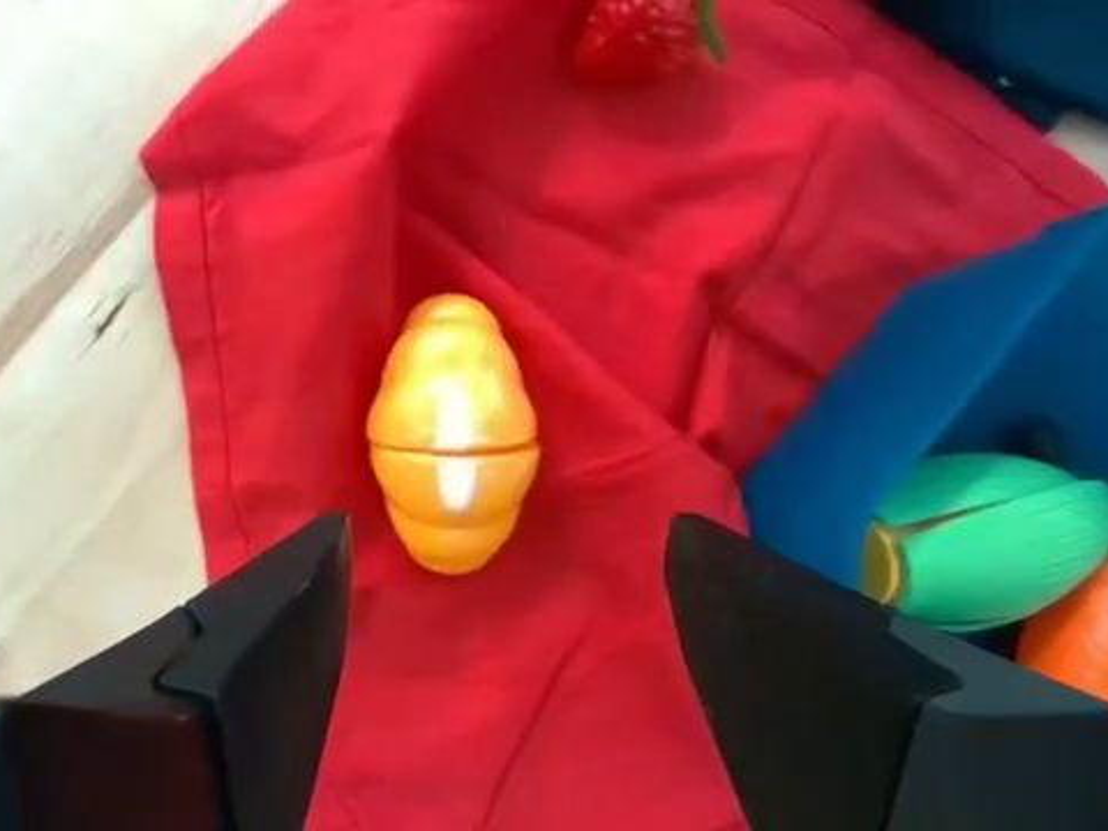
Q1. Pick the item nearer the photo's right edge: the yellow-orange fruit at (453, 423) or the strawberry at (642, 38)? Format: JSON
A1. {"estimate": "the strawberry"}

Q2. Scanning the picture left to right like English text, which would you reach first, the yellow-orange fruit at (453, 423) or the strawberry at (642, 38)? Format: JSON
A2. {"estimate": "the yellow-orange fruit"}

